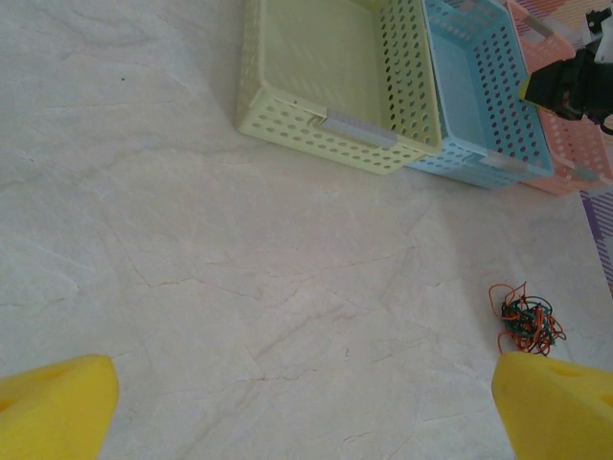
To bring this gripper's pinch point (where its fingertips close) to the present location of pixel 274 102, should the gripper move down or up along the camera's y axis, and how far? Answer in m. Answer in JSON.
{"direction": "up", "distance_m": 0.143}

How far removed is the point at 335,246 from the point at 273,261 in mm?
74

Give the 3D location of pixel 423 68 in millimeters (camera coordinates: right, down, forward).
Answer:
(141, -187, 430)

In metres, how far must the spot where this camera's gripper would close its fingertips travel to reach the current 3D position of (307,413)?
0.261

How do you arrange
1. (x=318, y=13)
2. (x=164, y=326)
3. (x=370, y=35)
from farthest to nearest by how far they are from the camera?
1. (x=370, y=35)
2. (x=318, y=13)
3. (x=164, y=326)

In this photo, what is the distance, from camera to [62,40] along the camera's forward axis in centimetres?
31.1

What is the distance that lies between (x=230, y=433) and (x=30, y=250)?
197 millimetres

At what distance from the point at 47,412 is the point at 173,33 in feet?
1.253

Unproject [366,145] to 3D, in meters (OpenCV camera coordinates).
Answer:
(0.066, -0.087, 0.381)

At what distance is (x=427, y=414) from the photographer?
0.386 metres

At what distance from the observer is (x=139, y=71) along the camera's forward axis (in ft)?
1.107

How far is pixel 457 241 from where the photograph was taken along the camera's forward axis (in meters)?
0.490

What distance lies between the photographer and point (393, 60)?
1.580 ft

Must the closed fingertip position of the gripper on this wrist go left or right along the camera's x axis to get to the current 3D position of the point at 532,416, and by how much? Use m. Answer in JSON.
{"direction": "right", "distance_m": 0.048}

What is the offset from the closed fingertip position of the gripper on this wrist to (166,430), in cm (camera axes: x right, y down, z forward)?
(-9.8, 10.8, 17.5)

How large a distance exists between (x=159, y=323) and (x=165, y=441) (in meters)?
0.083

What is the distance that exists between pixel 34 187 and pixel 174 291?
126 millimetres

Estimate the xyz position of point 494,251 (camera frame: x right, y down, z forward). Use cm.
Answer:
(27.2, 2.8, 52.5)

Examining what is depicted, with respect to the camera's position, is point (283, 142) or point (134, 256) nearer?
point (134, 256)

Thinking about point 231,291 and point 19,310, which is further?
point 231,291

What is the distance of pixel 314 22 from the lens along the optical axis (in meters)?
0.470

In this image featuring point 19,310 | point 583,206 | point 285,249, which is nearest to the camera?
point 19,310

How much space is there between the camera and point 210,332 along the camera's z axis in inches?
11.92

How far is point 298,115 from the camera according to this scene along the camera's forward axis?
0.333 m

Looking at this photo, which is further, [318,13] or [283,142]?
[318,13]

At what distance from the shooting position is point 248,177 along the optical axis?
0.362 metres

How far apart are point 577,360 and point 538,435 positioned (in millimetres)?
608
